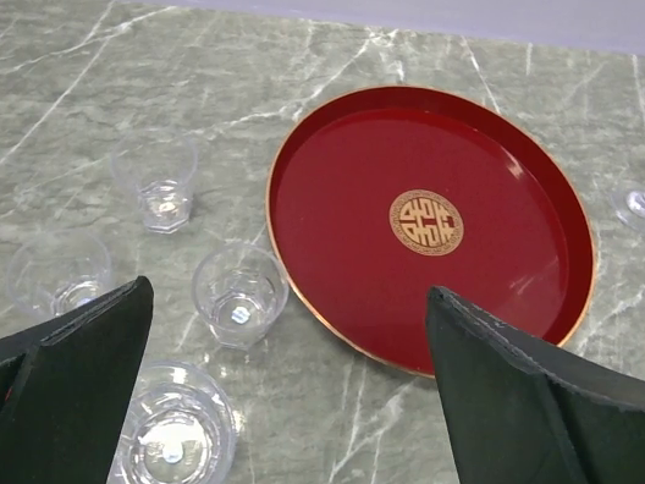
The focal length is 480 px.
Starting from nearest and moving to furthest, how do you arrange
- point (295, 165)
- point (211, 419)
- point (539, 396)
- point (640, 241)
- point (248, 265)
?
point (539, 396), point (211, 419), point (248, 265), point (295, 165), point (640, 241)

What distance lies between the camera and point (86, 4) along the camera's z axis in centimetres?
51.7

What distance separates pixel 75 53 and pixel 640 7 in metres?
0.659

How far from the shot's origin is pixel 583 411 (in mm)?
65

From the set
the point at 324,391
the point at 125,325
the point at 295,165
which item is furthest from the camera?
the point at 295,165

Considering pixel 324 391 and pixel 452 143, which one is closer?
pixel 324 391

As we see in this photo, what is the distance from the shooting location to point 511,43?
1.992 feet

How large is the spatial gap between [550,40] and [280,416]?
0.573 meters

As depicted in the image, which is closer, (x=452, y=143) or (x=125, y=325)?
(x=125, y=325)

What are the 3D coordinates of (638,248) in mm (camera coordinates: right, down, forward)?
(315, 7, 483)

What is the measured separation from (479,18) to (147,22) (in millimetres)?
395

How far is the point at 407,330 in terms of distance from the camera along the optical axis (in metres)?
0.394

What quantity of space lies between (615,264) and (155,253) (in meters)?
0.428

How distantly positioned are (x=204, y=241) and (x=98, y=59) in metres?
0.242

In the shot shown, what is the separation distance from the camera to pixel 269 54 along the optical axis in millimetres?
525

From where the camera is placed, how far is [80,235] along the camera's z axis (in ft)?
1.276

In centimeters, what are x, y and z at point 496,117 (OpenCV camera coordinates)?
(18.2, -12.9, 50.2)

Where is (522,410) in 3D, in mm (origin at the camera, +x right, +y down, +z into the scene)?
(34, 29, 83)

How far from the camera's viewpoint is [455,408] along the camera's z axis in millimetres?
120

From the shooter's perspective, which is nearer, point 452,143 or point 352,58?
point 452,143

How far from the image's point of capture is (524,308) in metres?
0.422

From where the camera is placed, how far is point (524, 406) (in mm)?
82

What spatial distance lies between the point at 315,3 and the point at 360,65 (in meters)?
0.097
